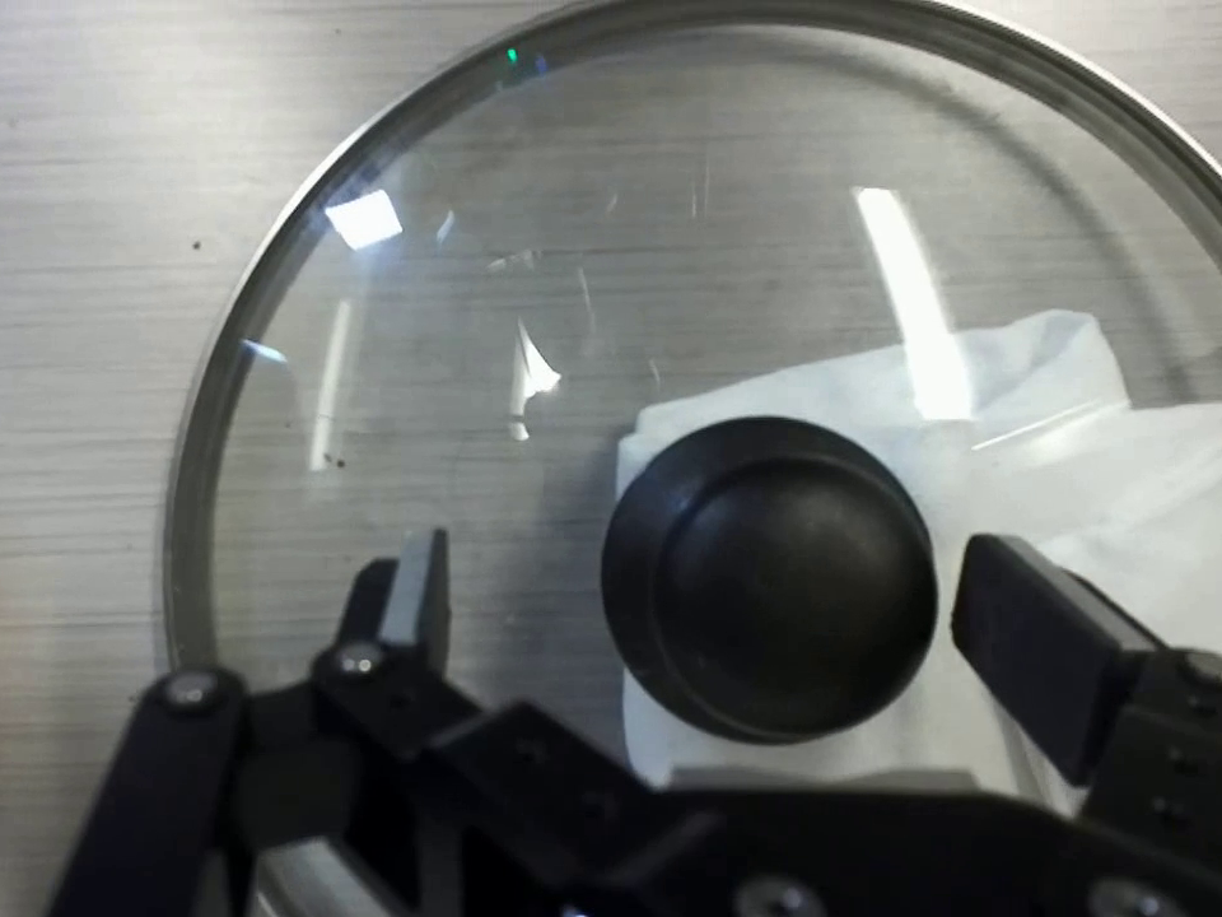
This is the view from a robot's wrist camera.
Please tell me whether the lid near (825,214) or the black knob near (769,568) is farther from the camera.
lid
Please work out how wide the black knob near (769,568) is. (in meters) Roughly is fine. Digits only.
0.06
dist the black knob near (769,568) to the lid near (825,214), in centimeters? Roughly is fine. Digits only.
10
